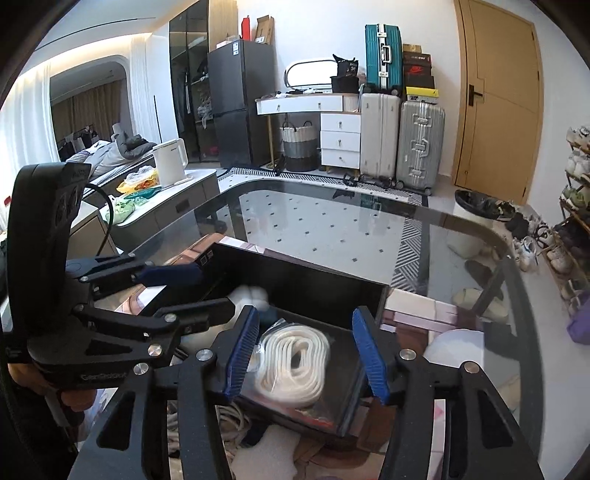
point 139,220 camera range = 71.1 cm.
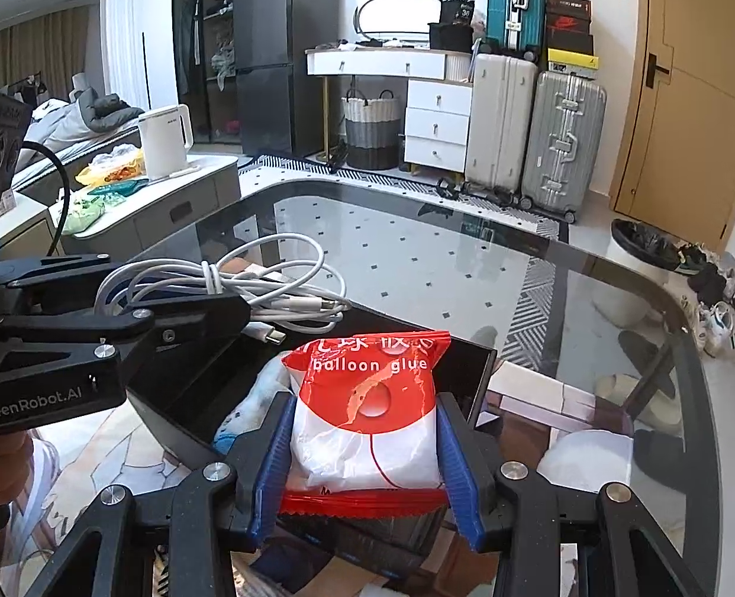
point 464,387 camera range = 20.4 cm.
